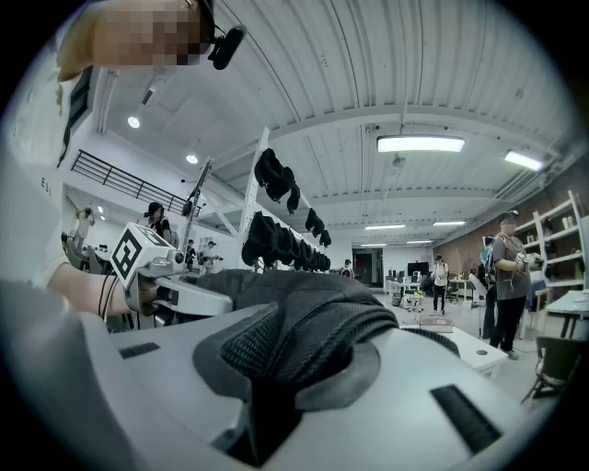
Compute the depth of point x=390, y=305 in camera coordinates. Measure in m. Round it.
3.66 meters

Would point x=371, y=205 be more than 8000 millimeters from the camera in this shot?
nope

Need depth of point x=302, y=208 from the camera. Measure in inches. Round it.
62 inches

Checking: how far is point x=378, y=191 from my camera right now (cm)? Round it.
270 centimeters

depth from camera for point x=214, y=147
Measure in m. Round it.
1.85 meters

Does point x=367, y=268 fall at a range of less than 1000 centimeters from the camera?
yep

